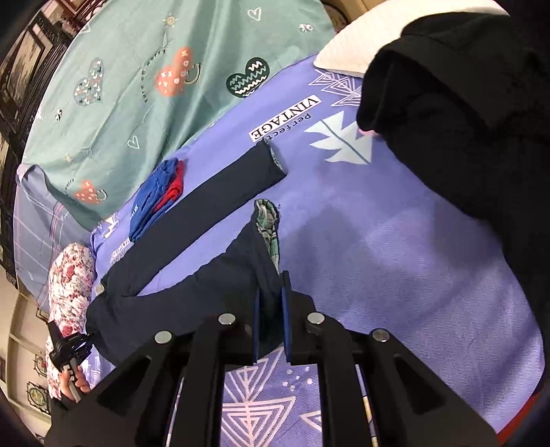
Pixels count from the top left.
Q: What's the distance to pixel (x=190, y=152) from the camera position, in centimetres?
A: 54.3 cm.
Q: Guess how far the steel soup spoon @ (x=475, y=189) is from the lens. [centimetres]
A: Steel soup spoon not visible.
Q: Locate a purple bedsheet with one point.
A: (x=395, y=241)
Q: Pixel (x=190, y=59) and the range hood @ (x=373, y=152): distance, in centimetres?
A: No range hood visible.
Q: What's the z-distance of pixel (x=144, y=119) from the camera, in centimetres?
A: 51.0 cm.
